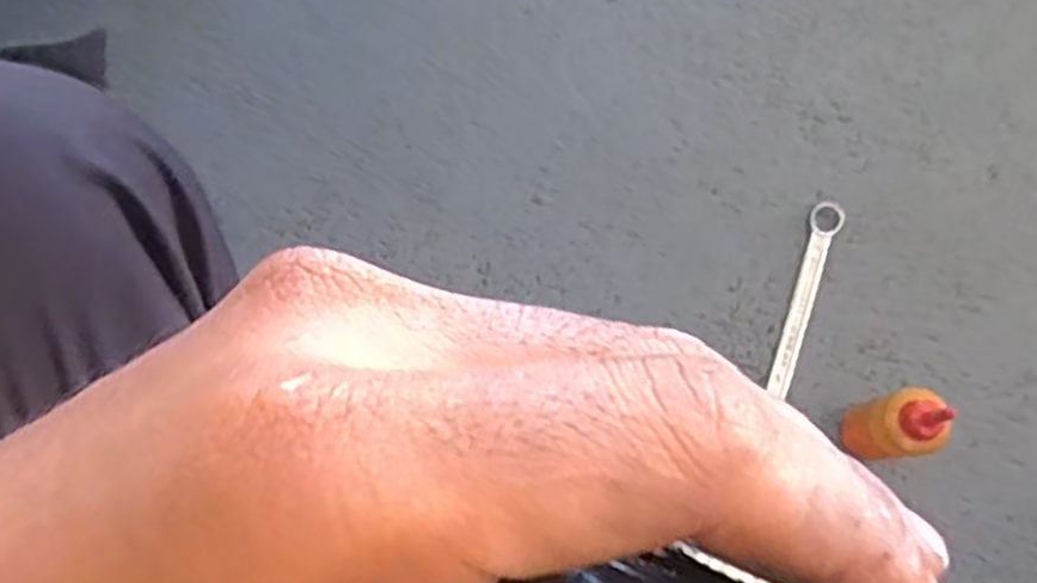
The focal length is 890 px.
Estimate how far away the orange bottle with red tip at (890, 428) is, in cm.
62.1
